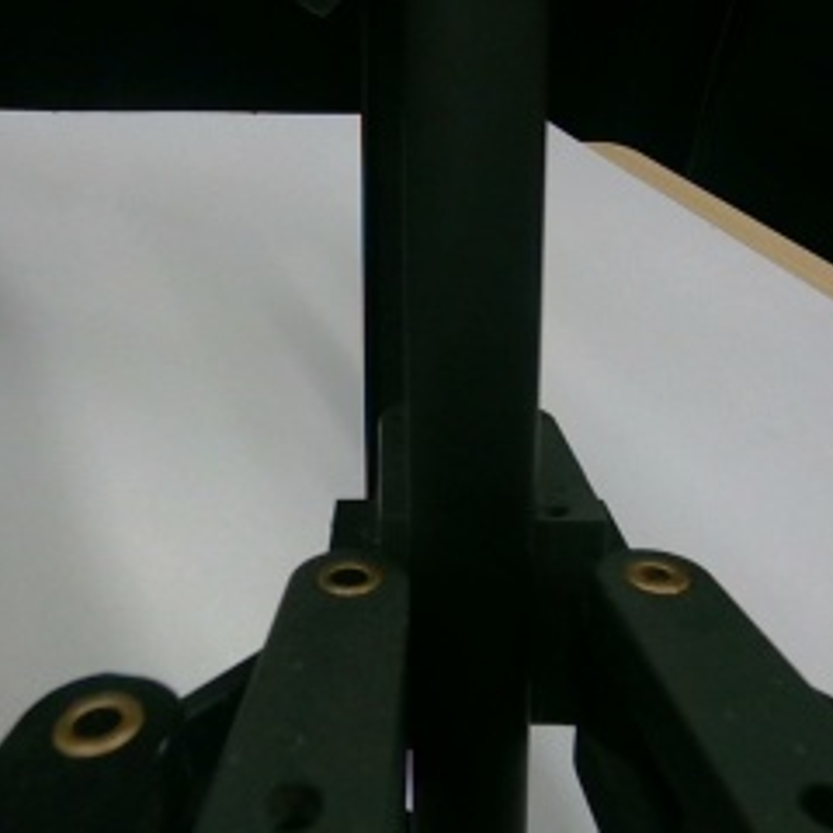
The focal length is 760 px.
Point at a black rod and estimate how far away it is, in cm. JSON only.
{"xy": [473, 39], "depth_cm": 6.2}
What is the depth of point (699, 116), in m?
1.476
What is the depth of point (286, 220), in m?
0.393
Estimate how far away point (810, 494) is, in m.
0.278
